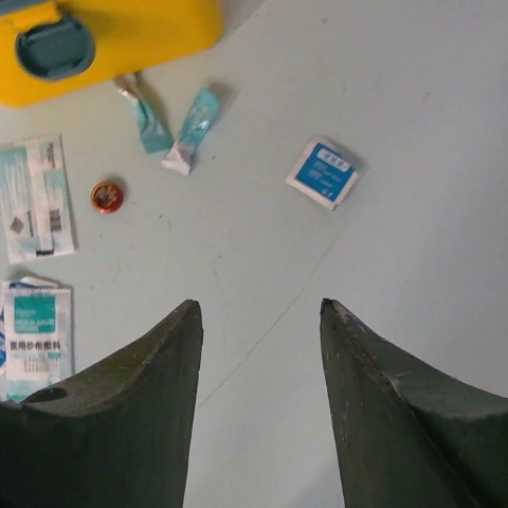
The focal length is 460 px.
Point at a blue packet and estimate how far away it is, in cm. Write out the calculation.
Location: (203, 113)
Edges: (174, 169), (213, 94)
Size in pixels = sqrt((213 - 174)**2 + (169 - 94)**2) = 85 px
Actual size ~ 6.9 cm
Depth = focal length * actual size / size in pixels = 460 * 6.9 / 85 = 37.3 cm
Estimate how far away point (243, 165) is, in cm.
37.8
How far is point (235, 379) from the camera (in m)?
0.377
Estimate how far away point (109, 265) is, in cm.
38.7
